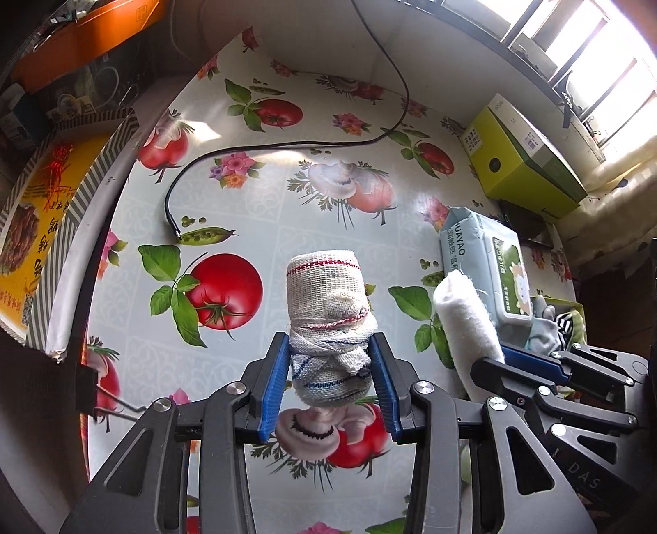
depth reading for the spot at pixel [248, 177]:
246 millimeters
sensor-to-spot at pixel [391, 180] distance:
293 millimeters
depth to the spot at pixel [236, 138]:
260 millimeters
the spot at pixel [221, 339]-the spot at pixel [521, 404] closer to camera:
the spot at pixel [521, 404]
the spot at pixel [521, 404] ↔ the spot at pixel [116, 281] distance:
315 millimeters
